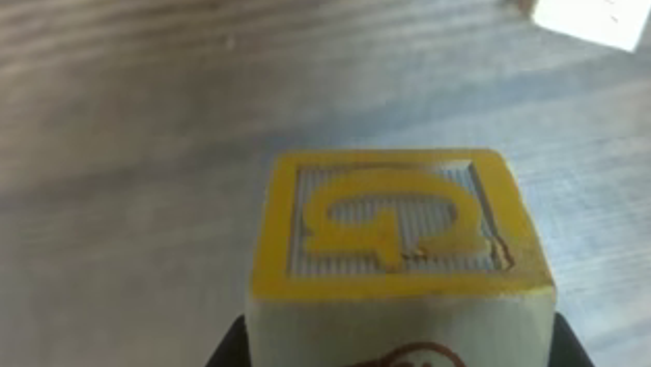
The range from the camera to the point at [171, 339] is 0.252 m.
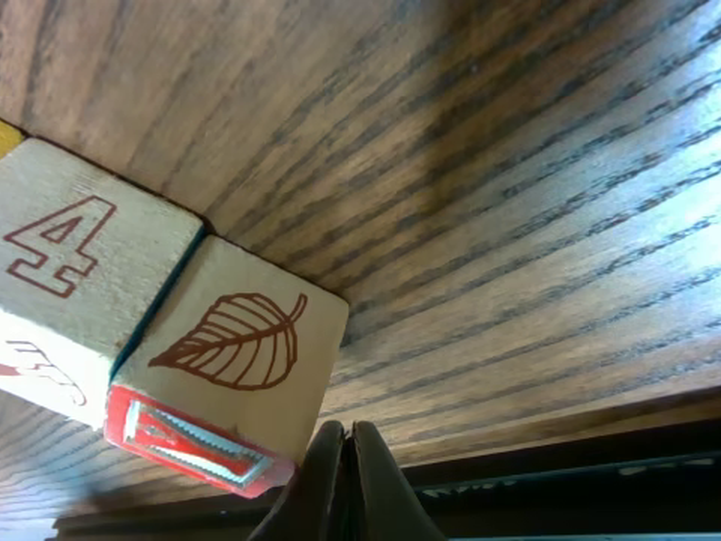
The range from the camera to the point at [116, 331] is 0.066 m.
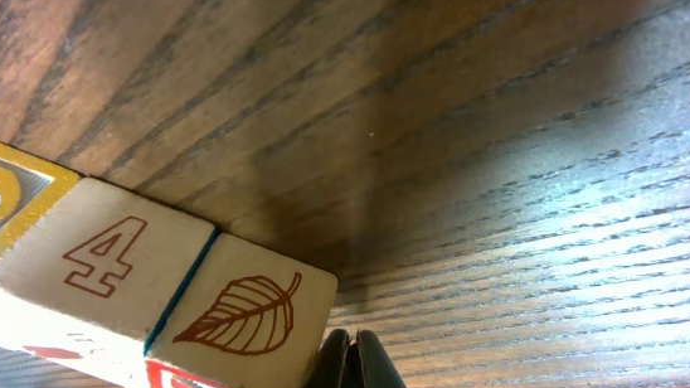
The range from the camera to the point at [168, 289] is 0.078 m.
